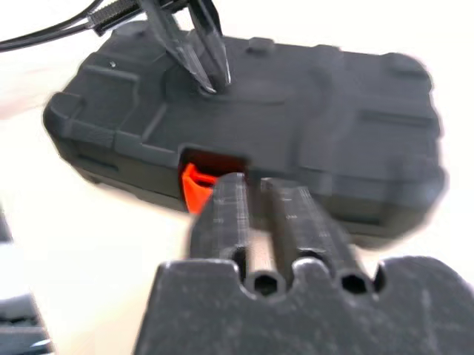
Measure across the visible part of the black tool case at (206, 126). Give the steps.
Real size ≈ 20.4 cm
Edge pixels: (47, 106), (438, 156)
Apparent size = √((438 - 47)² + (156 - 106)²) = 394 px
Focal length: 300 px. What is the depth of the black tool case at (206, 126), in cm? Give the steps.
Depth = focal length · real size / apparent size = 300 · 20.4 / 394 = 15.5 cm
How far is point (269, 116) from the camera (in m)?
0.150
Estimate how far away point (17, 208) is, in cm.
20.8
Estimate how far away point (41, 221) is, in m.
0.202
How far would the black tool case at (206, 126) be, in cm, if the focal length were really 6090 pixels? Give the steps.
Depth = focal length · real size / apparent size = 6090 · 20.4 / 394 = 315.3 cm
